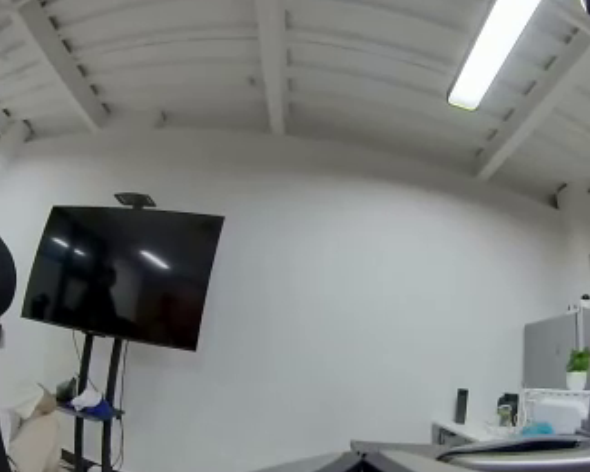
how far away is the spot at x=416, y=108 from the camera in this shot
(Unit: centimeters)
183.0 cm
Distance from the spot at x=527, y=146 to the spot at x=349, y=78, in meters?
1.432 m
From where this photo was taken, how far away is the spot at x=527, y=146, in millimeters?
1713 mm
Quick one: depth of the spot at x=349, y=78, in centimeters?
180.5 cm
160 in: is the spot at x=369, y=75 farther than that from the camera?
no
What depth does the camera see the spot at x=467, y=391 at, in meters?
1.205 m
